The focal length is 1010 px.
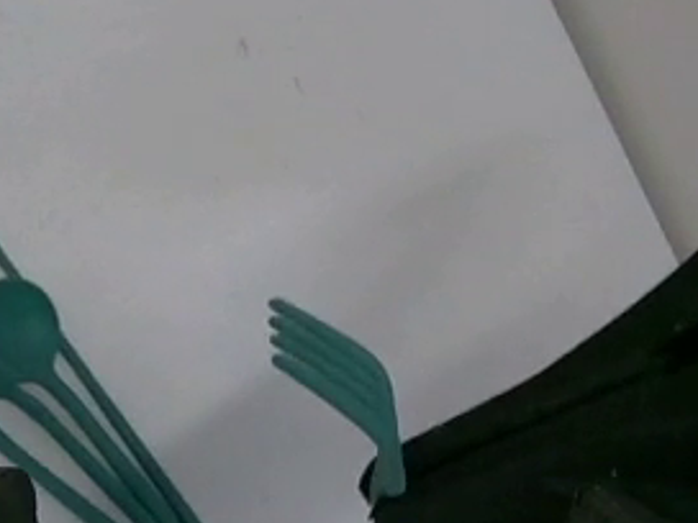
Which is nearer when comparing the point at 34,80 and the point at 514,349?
the point at 34,80

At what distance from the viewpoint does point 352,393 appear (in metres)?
0.197

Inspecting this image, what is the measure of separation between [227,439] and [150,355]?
0.056m

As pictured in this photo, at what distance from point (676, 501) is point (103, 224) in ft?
1.069

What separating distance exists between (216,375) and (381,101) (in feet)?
0.700

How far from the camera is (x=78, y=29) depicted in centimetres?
49.6

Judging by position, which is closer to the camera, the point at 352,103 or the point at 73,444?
the point at 73,444

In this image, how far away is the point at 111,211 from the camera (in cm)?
47.8

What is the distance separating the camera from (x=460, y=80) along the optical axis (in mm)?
666

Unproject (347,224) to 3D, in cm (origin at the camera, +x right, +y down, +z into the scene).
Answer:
(-0.1, -2.0, 56.8)

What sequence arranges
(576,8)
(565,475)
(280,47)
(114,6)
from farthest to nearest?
(576,8) → (280,47) → (114,6) → (565,475)

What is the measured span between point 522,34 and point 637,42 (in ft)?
0.284

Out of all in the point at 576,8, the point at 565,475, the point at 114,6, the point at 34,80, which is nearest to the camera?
the point at 565,475

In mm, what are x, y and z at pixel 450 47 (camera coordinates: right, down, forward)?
(65, -136, 668)

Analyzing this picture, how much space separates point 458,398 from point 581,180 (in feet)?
0.705

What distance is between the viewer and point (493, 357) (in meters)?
0.614

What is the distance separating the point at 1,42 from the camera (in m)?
0.468

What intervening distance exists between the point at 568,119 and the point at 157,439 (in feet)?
1.334

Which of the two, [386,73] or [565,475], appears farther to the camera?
[386,73]

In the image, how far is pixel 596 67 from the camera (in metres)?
0.765

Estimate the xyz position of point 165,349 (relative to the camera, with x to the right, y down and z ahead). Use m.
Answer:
(-0.087, 0.042, 0.474)

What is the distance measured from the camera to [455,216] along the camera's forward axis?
2.058 ft

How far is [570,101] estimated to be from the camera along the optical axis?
73.7 cm
